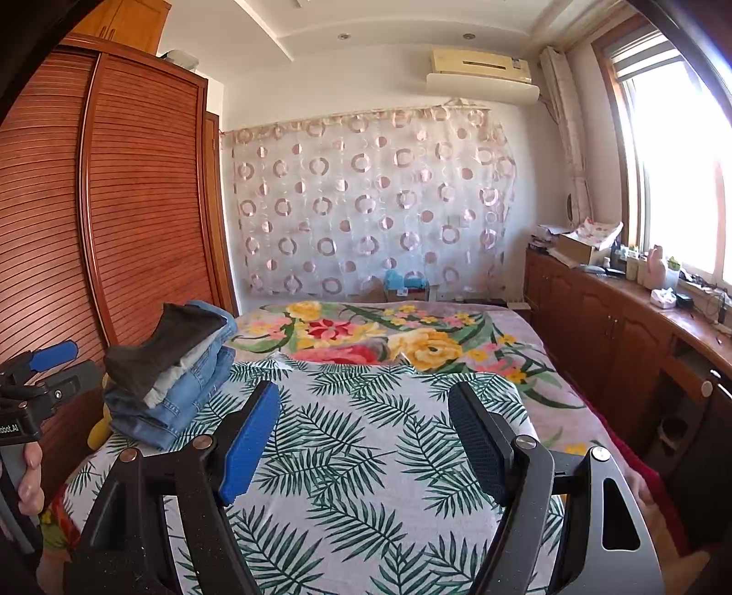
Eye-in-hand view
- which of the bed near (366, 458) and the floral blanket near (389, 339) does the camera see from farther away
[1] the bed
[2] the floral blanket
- 2
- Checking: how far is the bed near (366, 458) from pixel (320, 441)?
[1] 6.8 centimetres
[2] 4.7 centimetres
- 1
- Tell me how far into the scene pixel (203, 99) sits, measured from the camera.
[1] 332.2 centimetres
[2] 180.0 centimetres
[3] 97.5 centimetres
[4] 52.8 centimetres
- 3
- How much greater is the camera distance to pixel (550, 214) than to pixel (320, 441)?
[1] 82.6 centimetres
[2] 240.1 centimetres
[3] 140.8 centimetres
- 3
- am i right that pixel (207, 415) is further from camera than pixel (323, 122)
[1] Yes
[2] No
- 2
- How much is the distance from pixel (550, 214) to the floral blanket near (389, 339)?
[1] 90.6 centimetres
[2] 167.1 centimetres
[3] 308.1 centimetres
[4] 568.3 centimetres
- 2
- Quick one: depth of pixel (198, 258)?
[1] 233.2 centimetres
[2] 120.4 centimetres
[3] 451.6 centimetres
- 2
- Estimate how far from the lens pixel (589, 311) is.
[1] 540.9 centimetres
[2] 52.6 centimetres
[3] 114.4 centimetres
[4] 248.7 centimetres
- 3
